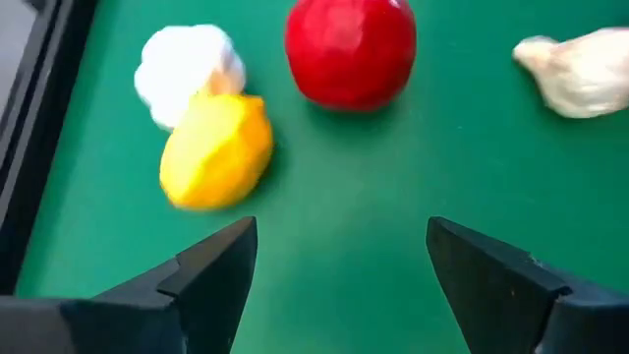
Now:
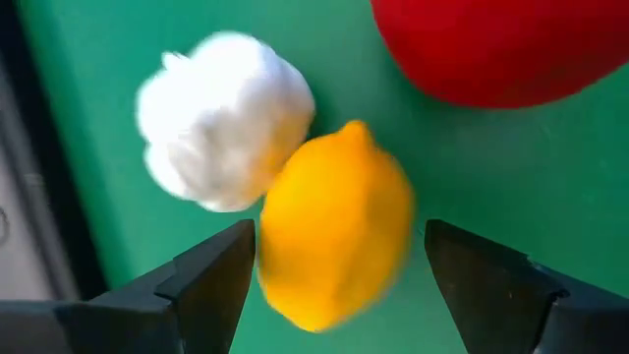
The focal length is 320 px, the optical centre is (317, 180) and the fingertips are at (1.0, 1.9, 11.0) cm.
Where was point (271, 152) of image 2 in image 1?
[205, 96]
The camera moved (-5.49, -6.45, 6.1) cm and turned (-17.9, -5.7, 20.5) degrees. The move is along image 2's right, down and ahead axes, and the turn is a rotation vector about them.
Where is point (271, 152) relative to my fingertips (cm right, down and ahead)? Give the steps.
Same point in image 1: (205, 96)
Lens distortion: small
Corrected for the turn = (205, 96) rotated by (17.9, 5.7, -20.5) degrees = (186, 29)
Disparity in y = 29 - 152 = -123 px
Pixels from centre = 29 - 180 = -151 px
Depth = (focal length × move down - pixels from centre × move ahead) / disparity = (320 × (-6.45) - (-151) × 6.1) / (-123) = (-2064 - (-921.1)) / (-123) = -1142.9 / (-123) = 9.3 cm
Right of the camera = (x - centre x) × depth / focal length = (271 - 317) × 9.3 / 320 = -1.3 cm
Down from the camera = (y - centre y) × depth / focal length = (152 - 180) × 9.3 / 320 = -0.8 cm
From the fingertips = (right, down, depth) - fingertips = (-1.3, -0.8, 9.3) - (1.0, 1.9, 11.0) = (-2.3, -2.7, -1.7) cm
Is that point where the fingertips would close? no
